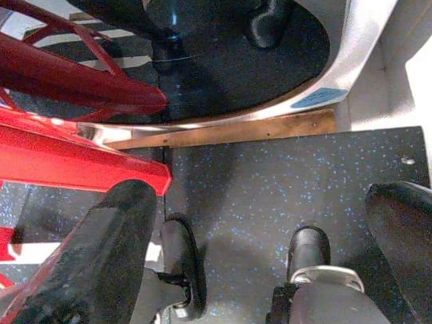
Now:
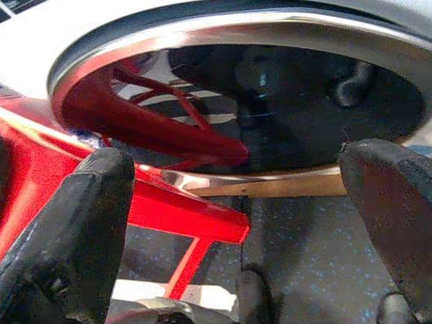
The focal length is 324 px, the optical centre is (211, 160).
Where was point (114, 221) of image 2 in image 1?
on the gripper
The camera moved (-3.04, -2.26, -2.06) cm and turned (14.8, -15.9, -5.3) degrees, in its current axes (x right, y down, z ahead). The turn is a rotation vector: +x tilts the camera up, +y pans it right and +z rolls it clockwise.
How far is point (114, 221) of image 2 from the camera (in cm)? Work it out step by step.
Same point in image 1: it moves with the camera, so can't triangulate
Depth ≈ 7.5 cm
